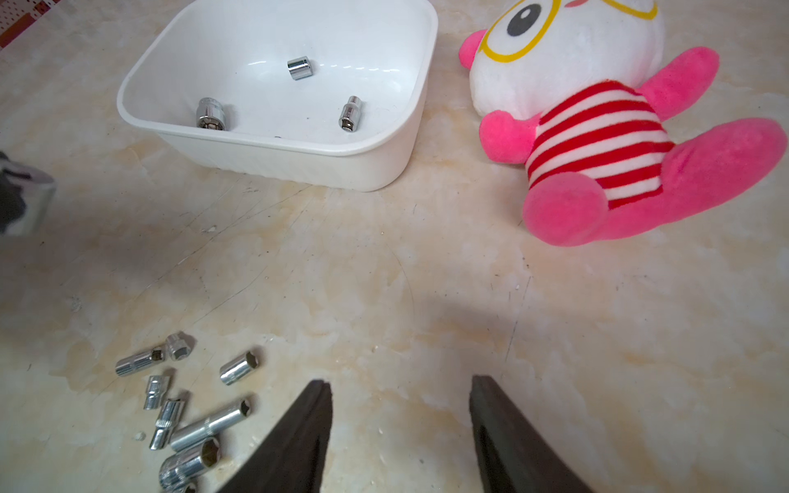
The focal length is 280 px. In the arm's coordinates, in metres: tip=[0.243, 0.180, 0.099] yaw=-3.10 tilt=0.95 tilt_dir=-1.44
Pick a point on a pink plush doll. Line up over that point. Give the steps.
Pink plush doll: pixel (560, 64)
Going straight down, the gripper lands at: (412, 399)
Error right in the picture: about 0.097 m
Error up in the picture: about 0.170 m
Picture right, in the arm's axes = (cos(yaw), sin(yaw)) = (cos(-3.10), sin(-3.10)) = (-0.999, -0.042)
Picture up, in the arm's axes = (-sin(yaw), cos(yaw)) = (0.042, -0.999)
Move = error right * picture right + error up * picture up = 0.097 * (-0.999, -0.042) + 0.170 * (0.042, -0.999) = (-0.090, -0.174) m
New position = tip + move = (0.243, 0.180) + (-0.090, -0.174) = (0.153, 0.006) m
Distance to move = sqrt((-0.090)^2 + (-0.174)^2) = 0.196 m
Lined up before moving (within 0.02 m)? 0.196 >= 0.02, so no
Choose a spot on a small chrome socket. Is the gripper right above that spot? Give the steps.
Small chrome socket: pixel (351, 110)
Going straight down, the gripper lands at: (412, 399)
Error right in the picture: about -0.051 m
Error up in the picture: about 0.221 m
Picture right, in the arm's axes = (cos(yaw), sin(yaw)) = (cos(-3.10), sin(-3.10)) = (-0.999, -0.042)
Picture up, in the arm's axes = (-sin(yaw), cos(yaw)) = (0.042, -0.999)
Move = error right * picture right + error up * picture up = -0.051 * (-0.999, -0.042) + 0.221 * (0.042, -0.999) = (0.060, -0.219) m
New position = tip + move = (0.243, 0.180) + (0.060, -0.219) = (0.303, -0.039) m
Distance to move = sqrt(0.060^2 + (-0.219)^2) = 0.227 m
Lined up (within 0.02 m)? 0.227 >= 0.02, so no
